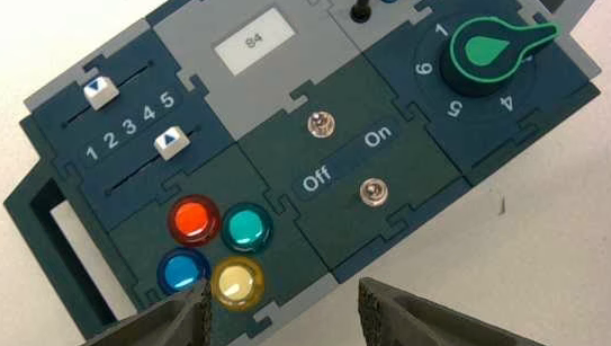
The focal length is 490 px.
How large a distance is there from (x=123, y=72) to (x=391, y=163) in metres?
0.19

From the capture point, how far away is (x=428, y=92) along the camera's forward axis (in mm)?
326

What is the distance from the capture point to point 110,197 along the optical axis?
0.30 meters

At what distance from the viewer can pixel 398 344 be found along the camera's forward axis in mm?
113

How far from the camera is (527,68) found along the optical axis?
330 mm

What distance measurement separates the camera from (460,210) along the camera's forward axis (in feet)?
1.29

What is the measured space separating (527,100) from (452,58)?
58mm

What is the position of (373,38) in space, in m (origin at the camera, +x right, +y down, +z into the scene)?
(0.043, -0.087, 0.334)

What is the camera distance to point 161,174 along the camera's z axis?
1.005 ft

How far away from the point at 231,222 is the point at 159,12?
0.16 meters

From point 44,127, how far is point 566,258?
0.39 meters

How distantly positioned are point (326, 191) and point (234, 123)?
0.07m

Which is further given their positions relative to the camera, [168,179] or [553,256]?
[553,256]

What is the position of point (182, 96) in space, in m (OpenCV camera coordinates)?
(-0.081, -0.050, 0.320)

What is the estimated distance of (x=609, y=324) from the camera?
0.38m

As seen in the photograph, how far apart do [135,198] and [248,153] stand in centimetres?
7.7

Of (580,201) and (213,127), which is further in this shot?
(580,201)

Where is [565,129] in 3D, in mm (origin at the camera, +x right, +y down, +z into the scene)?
(205, -34, 413)

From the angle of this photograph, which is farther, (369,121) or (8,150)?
(8,150)

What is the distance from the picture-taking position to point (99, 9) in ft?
1.41

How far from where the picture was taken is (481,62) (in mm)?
308
